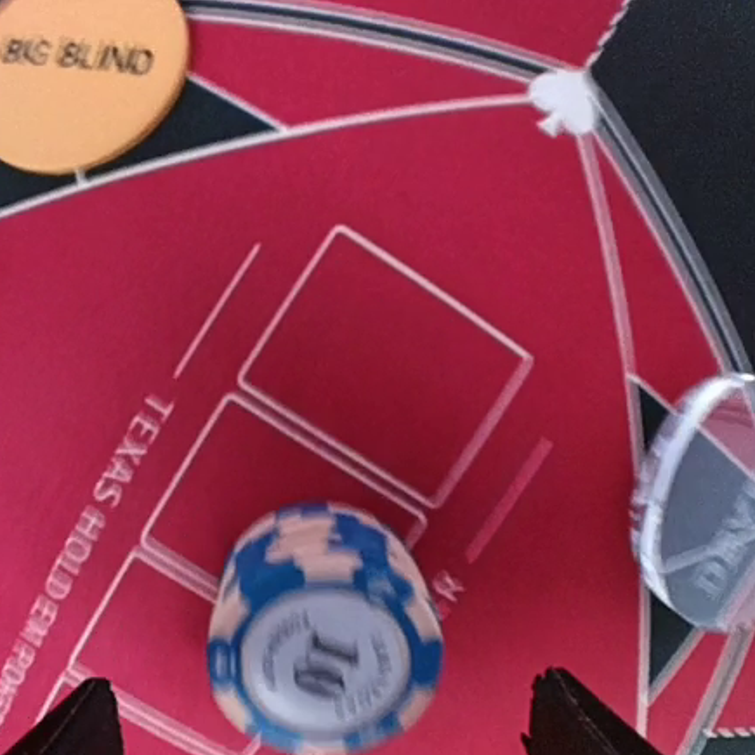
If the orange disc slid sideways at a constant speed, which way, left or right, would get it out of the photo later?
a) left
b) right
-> b) right
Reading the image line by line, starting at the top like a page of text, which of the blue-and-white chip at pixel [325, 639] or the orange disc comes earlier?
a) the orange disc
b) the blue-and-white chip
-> a) the orange disc
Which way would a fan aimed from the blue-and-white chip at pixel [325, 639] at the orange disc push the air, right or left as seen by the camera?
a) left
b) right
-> a) left
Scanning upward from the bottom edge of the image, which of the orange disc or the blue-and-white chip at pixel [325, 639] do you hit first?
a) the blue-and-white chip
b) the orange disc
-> a) the blue-and-white chip
